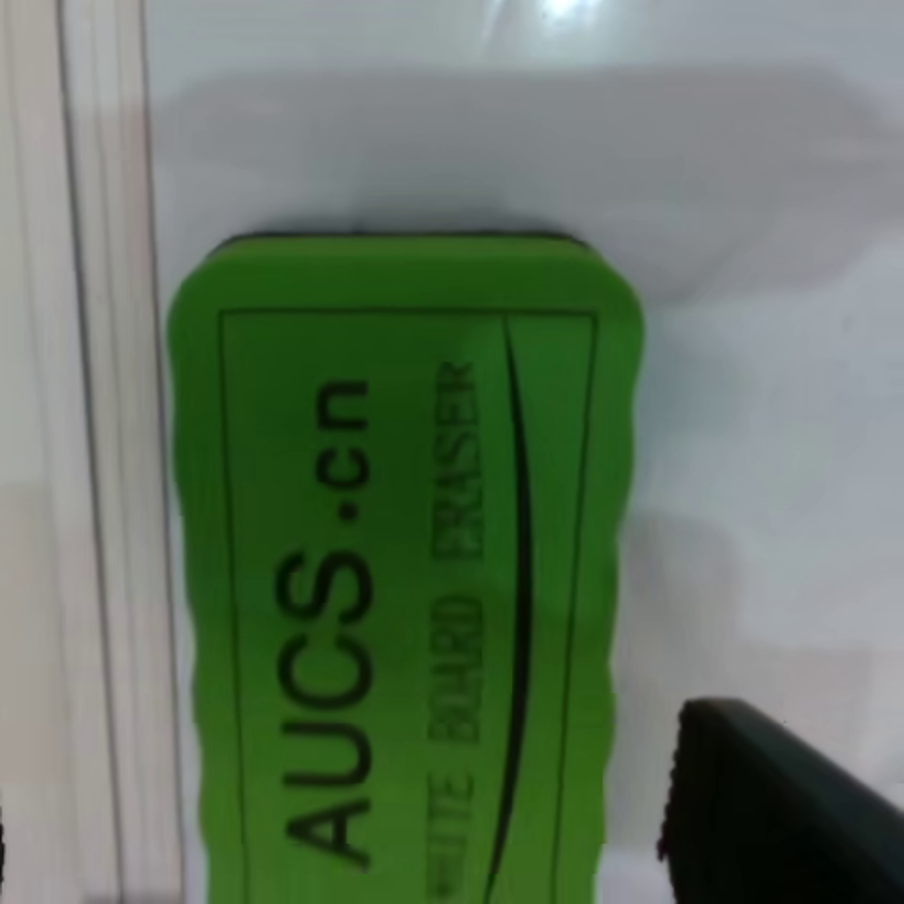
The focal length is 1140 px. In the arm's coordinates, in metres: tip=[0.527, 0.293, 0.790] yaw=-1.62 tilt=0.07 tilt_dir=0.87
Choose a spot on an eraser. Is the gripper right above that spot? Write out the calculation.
Eraser: at (407, 564)
Where the gripper would land: (349, 578)
Gap right in the picture ≈ 0.008 m
Gap up in the picture ≈ 0.002 m
Picture right, in the arm's axes = (cos(yaw), sin(yaw)) = (cos(-1.62), sin(-1.62)) = (-0.049, -0.999)
Picture up, in the arm's axes = (-sin(yaw), cos(yaw)) = (0.999, -0.049)
Move = gap right * picture right + gap up * picture up = 0.008 * (-0.049, -0.999) + 0.002 * (0.999, -0.049) = (0.002, -0.008) m
Target = tip + move = (0.527, 0.293) + (0.002, -0.008) = (0.529, 0.285) m
Length of the move = sqrt(0.002^2 + (-0.008)^2) = 0.008 m
Lined up (within 0.02 m)? 0.008 < 0.02, so yes
